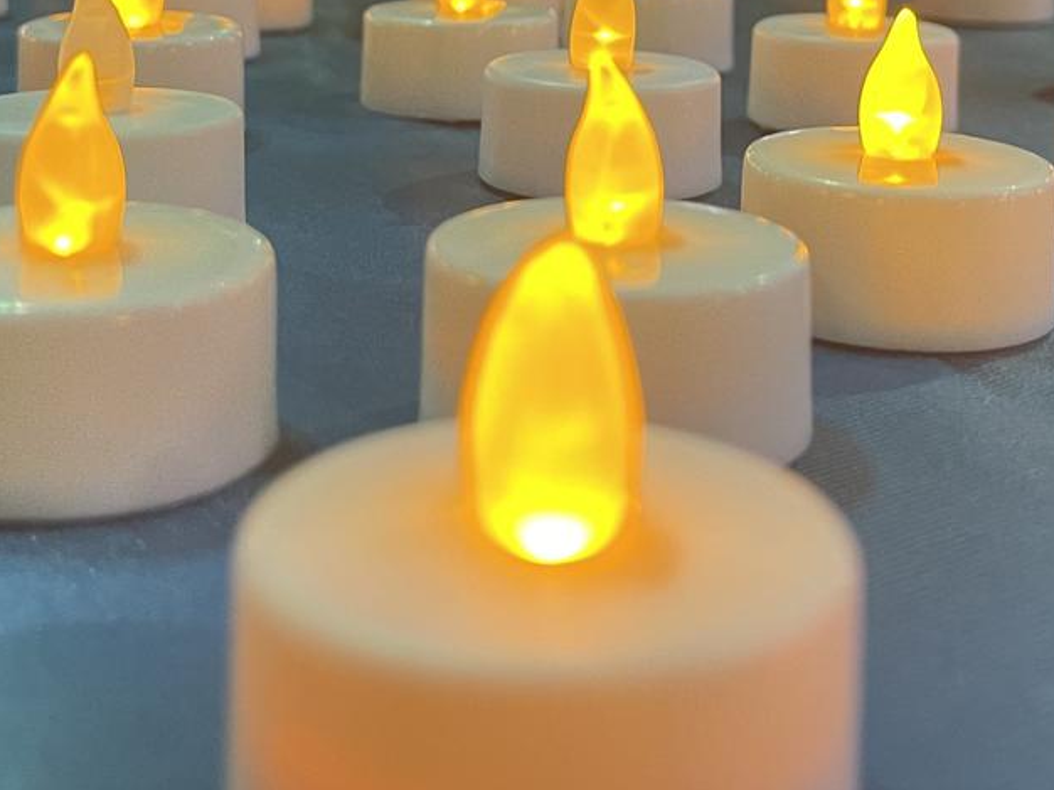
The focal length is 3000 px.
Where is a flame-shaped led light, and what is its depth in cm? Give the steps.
Pixel: (554, 413)
Opposite edges: (549, 563), (554, 240)
Size in the image = √((554 - 549)² + (563 - 240)²) = 323 px
Real size ≈ 2.2 cm
Depth = focal length × real size / size in the image = 3000 × 2.2 / 323 = 20.4 cm
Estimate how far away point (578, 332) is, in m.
0.204
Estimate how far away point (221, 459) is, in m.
0.232
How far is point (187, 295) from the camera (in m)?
0.229
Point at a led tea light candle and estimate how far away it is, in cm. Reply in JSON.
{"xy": [61, 344], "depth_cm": 22.7}
